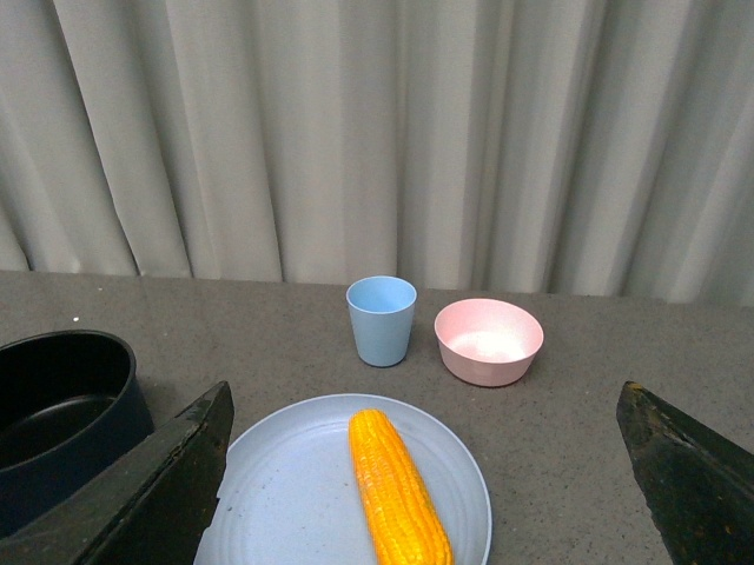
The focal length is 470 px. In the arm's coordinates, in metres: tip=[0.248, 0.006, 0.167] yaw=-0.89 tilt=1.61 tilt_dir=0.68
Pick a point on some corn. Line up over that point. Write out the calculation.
Corn: at (395, 487)
Where the gripper would land: below the picture
Offset right in the picture ≈ -0.002 m
Offset up in the picture ≈ 0.155 m
Picture right, in the arm's axes = (cos(yaw), sin(yaw)) = (cos(-0.89), sin(-0.89)) = (0.629, -0.777)
Picture up, in the arm's axes = (-sin(yaw), cos(yaw)) = (0.777, 0.629)
Move = offset right × picture right + offset up × picture up = -0.002 × (0.629, -0.777) + 0.155 × (0.777, 0.629) = (0.119, 0.099) m
Target = tip + move = (0.248, 0.006) + (0.119, 0.099) = (0.367, 0.105) m
Distance to move = √(0.119² + 0.099²) = 0.155 m
Lined up before moving (within 0.02 m)? 0.155 ≥ 0.02, so no
